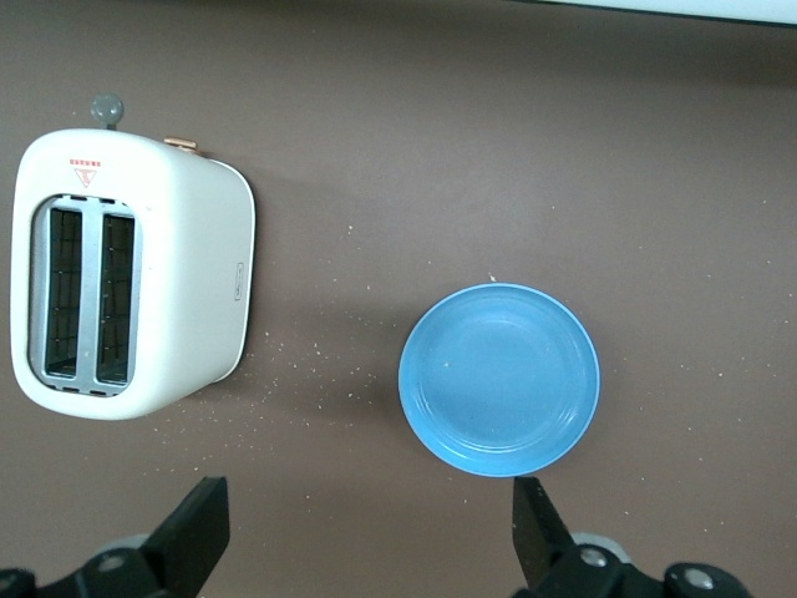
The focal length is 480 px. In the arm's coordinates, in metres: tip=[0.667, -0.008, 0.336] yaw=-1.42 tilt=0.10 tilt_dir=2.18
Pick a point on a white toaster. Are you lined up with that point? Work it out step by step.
White toaster: at (133, 233)
Going straight down, the gripper lands at: (421, 324)
Error right in the image ≈ -0.215 m
Error up in the image ≈ 0.093 m
Image right, in the arm's axes = (cos(yaw), sin(yaw)) = (cos(-1.42), sin(-1.42)) = (0.150, -0.989)
Image up, in the arm's axes = (-sin(yaw), cos(yaw)) = (0.989, 0.150)
Move = error right · image right + error up · image up = -0.215 · (0.150, -0.989) + 0.093 · (0.989, 0.150) = (0.060, 0.227) m
Target = tip + move = (0.667, -0.008) + (0.060, 0.227) = (0.727, 0.219) m
Distance to move = √(0.060² + 0.227²) = 0.235 m
Lined up (within 0.02 m)? 0.235 ≥ 0.02, so no
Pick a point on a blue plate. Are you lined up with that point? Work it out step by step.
Blue plate: at (499, 373)
Going straight down, the gripper lands at: (421, 324)
Error right in the image ≈ 0.080 m
Error up in the image ≈ -0.054 m
Image right, in the arm's axes = (cos(yaw), sin(yaw)) = (cos(-1.42), sin(-1.42)) = (0.150, -0.989)
Image up, in the arm's axes = (-sin(yaw), cos(yaw)) = (0.989, 0.150)
Move = error right · image right + error up · image up = 0.080 · (0.150, -0.989) + (-0.054) · (0.989, 0.150) = (-0.041, -0.087) m
Target = tip + move = (0.667, -0.008) + (-0.041, -0.087) = (0.626, -0.095) m
Distance to move = √((-0.041)² + (-0.087)²) = 0.096 m
Lined up (within 0.02 m)? 0.096 ≥ 0.02, so no
